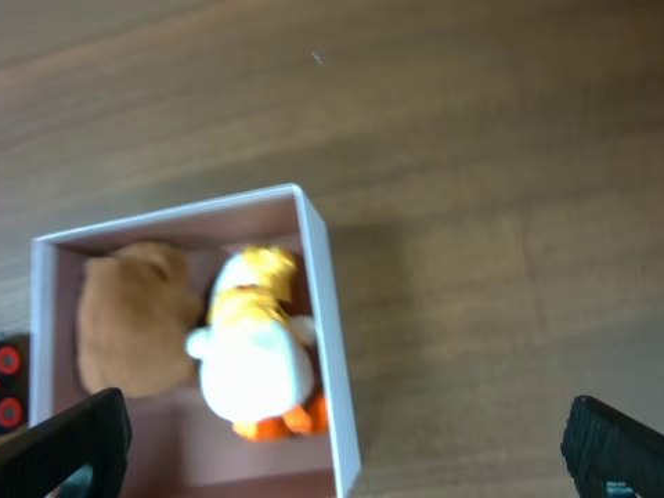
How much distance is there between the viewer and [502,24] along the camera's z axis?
0.40m

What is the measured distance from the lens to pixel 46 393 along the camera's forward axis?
0.977ft

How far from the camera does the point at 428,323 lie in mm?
345

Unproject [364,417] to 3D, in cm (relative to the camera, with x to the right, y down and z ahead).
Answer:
(2.5, 12.7, 33.7)

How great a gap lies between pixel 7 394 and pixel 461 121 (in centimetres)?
43.9

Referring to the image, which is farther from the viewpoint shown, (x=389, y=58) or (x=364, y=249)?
(x=389, y=58)

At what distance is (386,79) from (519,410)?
296 mm

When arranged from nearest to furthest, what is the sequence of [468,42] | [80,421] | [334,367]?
1. [80,421]
2. [334,367]
3. [468,42]

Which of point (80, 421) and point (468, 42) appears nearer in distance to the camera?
point (80, 421)

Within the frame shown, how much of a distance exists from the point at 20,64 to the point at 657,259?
2.061 ft

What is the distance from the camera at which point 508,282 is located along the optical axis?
0.34m

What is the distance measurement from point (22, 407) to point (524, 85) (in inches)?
19.86

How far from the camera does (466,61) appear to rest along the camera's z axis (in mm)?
393

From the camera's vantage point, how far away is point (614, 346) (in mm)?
317

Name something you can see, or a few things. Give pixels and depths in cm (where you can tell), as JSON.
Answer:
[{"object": "duck", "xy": [255, 363], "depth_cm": 29.4}, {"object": "container wall", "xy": [328, 318]}, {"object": "brown plush", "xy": [130, 317], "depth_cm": 29.5}]

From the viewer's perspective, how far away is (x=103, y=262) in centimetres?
31.1

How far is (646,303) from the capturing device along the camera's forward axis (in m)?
0.32

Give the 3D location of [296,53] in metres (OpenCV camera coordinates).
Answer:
(-0.033, -0.186, 0.426)
